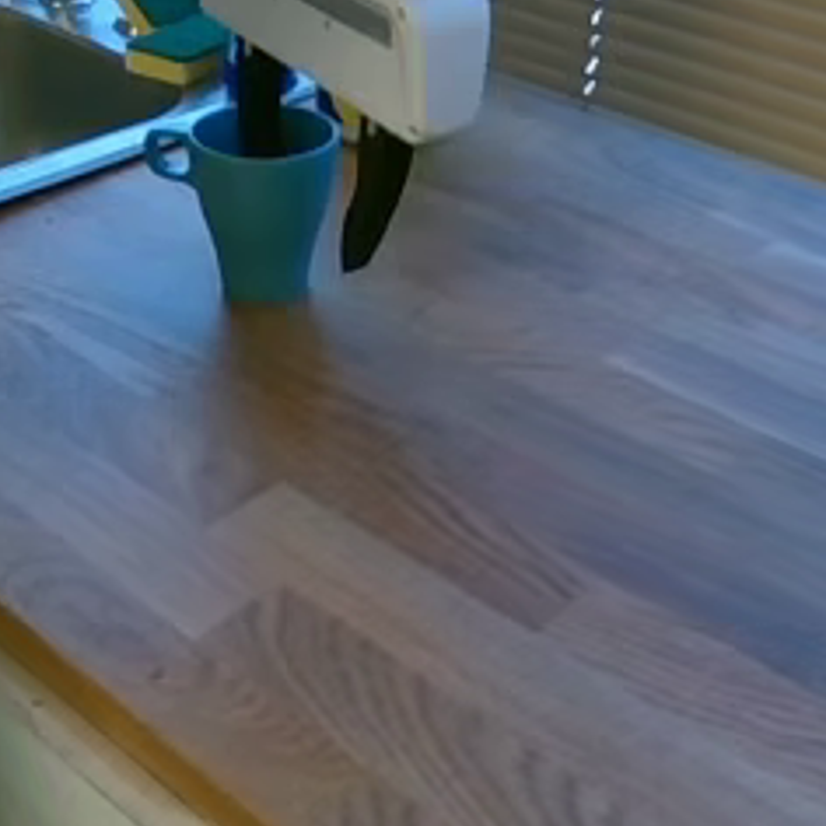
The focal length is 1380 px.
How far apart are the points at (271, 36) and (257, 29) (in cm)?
1.3
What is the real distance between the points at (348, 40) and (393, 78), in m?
0.04
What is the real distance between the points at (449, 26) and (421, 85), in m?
0.03
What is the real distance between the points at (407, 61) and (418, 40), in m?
0.01
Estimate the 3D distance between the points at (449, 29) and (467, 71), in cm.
2.4
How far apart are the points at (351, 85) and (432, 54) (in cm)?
6.2
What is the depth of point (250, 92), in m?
0.76
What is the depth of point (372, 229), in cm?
71.2
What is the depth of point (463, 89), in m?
0.63
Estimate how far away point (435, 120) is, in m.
0.63
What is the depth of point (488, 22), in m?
0.62
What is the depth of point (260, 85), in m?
0.74
